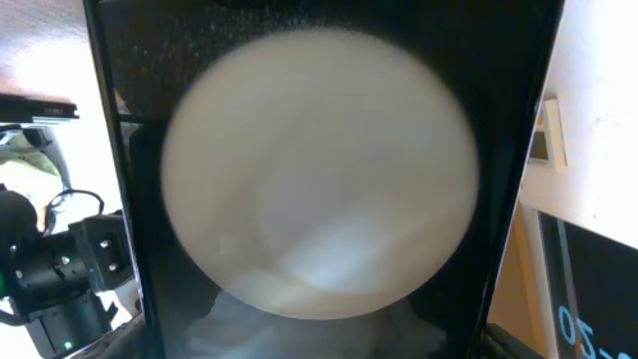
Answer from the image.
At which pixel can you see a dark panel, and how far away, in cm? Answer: [629, 336], 70.3cm
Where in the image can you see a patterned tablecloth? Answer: Not in this picture.
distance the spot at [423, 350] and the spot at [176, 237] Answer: 5.9cm.
